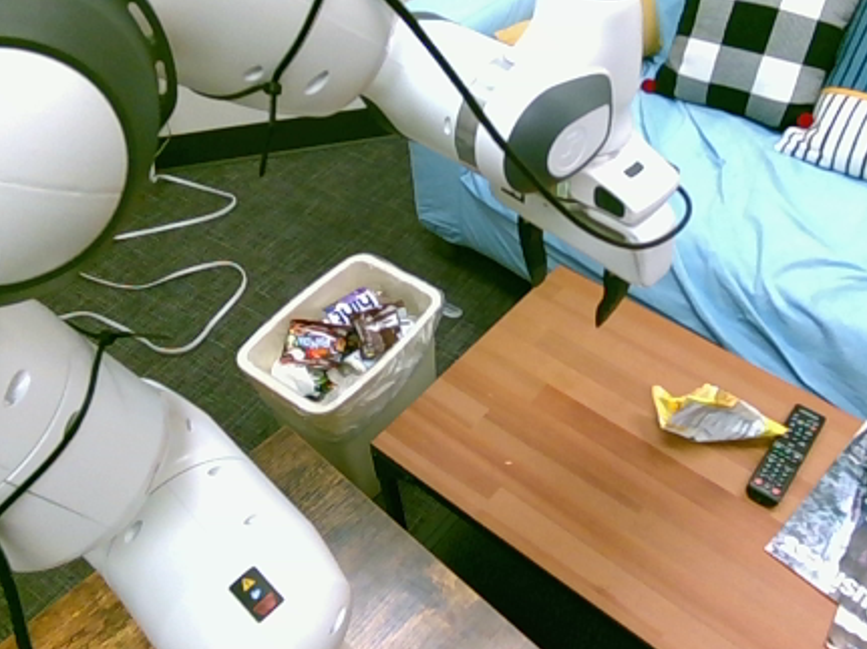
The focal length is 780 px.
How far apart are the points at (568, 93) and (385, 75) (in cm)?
19.0
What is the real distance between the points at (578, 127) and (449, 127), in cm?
9.4
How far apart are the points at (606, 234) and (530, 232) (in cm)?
11.7
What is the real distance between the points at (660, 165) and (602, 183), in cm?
5.8
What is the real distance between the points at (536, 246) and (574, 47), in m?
0.278
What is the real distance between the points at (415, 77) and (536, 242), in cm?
26.4
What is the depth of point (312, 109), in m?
0.389
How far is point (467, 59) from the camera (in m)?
0.567
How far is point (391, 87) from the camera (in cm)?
58.2
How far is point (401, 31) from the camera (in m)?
0.381
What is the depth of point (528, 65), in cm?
54.9
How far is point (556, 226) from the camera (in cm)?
74.9
